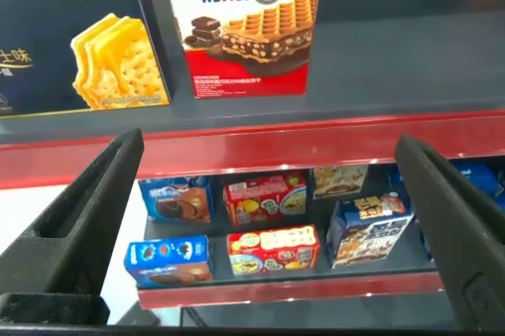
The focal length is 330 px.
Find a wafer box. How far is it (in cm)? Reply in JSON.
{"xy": [248, 29], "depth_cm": 22.5}
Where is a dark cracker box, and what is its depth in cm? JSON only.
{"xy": [56, 48], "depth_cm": 22.6}
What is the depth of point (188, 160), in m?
0.266
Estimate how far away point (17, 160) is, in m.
0.261
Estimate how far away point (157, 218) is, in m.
0.618
